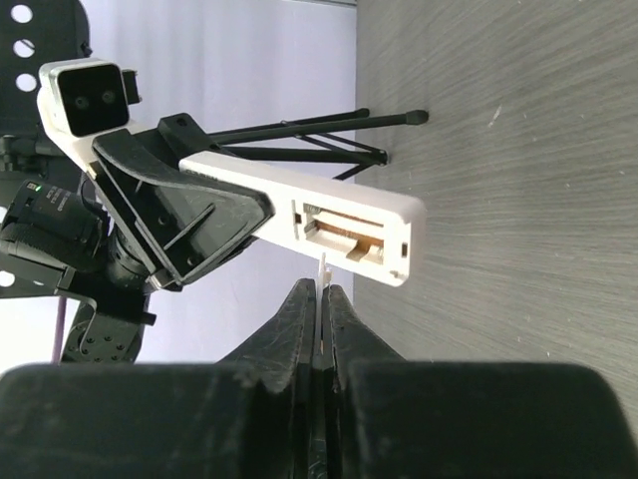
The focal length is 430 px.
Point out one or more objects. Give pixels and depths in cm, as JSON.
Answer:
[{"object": "long white plastic remote control", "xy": [400, 222], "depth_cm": 17.1}]

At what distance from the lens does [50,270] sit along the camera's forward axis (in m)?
0.327

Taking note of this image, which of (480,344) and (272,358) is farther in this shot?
(480,344)

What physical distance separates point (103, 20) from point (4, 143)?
37.0 cm

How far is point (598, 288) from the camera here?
28.8 centimetres

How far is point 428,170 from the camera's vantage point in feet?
1.728

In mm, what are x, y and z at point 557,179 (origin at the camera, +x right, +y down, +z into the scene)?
(183, -46, 324)

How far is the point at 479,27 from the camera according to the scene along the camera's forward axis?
0.421 metres

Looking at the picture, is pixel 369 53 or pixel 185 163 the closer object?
pixel 185 163

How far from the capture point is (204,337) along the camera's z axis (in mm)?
845

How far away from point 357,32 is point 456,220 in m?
0.500

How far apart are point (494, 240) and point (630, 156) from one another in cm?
15.0

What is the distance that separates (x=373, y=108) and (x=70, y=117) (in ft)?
1.726

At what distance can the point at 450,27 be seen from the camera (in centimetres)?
47.7

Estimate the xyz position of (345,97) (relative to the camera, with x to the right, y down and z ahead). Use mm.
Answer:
(54, -288, 874)

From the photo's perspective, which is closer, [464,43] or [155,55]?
[464,43]

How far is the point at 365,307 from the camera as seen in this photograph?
0.763 metres

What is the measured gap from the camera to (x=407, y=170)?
58.6 centimetres
